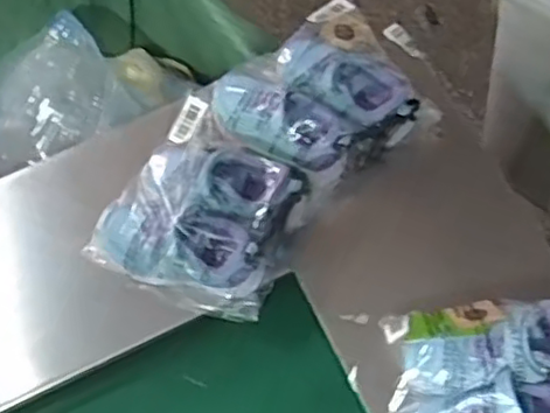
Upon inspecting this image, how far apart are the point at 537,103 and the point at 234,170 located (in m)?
0.698

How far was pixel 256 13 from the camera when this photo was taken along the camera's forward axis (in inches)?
71.48

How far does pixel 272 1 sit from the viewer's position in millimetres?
1829

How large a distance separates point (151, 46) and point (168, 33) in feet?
0.230

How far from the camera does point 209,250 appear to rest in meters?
0.712

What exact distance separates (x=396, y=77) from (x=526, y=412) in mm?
365

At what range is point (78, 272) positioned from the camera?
85.3 centimetres

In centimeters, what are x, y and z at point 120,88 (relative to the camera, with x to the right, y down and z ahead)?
(-23.6, -18.2, 117.7)

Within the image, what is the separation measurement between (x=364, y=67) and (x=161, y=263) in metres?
0.290

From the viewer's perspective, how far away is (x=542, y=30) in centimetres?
99.0

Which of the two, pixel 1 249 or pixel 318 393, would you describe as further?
pixel 1 249

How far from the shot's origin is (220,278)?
2.385 feet

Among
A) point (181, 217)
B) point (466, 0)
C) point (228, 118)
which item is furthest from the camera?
point (466, 0)

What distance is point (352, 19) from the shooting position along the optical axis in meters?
0.839

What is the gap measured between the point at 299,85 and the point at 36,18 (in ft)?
2.000

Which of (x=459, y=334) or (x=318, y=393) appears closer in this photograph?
(x=459, y=334)

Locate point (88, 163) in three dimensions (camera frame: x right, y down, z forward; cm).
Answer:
(-20.1, -4.5, 82.4)

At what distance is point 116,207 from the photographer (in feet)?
2.543

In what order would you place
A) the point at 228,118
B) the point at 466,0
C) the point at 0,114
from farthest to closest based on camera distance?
the point at 466,0 → the point at 0,114 → the point at 228,118

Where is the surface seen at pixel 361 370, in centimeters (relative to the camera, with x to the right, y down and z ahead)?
(8.5, 16.1, 72.0)

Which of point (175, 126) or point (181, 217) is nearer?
point (181, 217)

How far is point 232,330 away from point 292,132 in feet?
0.698

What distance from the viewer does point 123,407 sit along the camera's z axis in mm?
758
